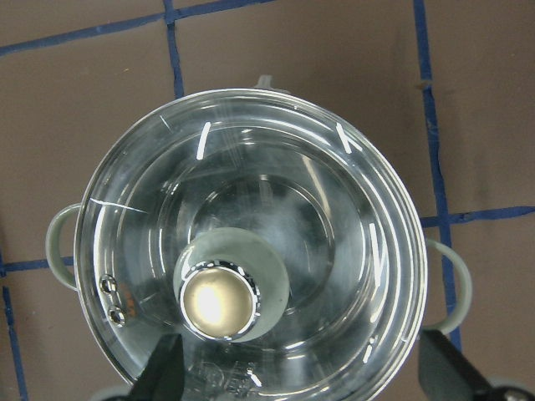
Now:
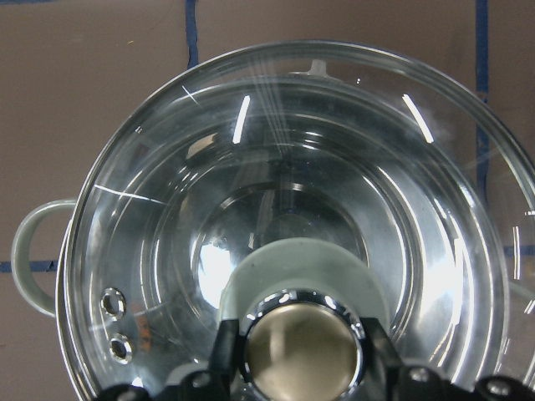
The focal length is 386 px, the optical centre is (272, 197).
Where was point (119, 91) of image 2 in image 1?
[121, 111]
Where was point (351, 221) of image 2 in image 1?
[314, 202]
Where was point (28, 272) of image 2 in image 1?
[58, 261]
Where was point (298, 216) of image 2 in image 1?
[270, 202]
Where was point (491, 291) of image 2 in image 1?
[408, 247]
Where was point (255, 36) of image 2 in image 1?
[226, 53]
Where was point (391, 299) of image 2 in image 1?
[351, 263]
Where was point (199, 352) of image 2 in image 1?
hidden
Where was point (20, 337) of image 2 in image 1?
[63, 320]
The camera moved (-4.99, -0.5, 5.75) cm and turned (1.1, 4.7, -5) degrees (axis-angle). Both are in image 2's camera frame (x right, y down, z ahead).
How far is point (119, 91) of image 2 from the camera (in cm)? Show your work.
Match in image 1: (121, 111)
Lens distortion: small
Without the rotation = (121, 111) rotated by (-1.1, -4.7, 5) degrees = (92, 101)
Disparity in x = 92 − 119 = -27 px
Pixels from centre = 92 − 272 = -180 px
Depth = (focal length × move right − pixels from centre × move ahead) ÷ disparity = (386 × (-4.99) − (-180) × 5.75) ÷ (-27) = (-1926.14 − (-1035)) ÷ (-27) = -891.14 ÷ (-27) = 33.0 cm
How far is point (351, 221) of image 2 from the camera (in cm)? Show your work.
Match in image 1: (314, 202)
Lens distortion: small
Without the rotation = (314, 202) rotated by (-1.1, -4.7, 5) degrees = (281, 212)
Disparity in x = 281 − 351 = -70 px
Pixels from centre = 281 − 272 = 9 px
Depth = (focal length × move right − pixels from centre × move ahead) ÷ disparity = (386 × (-4.99) − 9 × 5.75) ÷ (-70) = (-1926.14 − 51.75) ÷ (-70) = -1977.89 ÷ (-70) = 28.3 cm
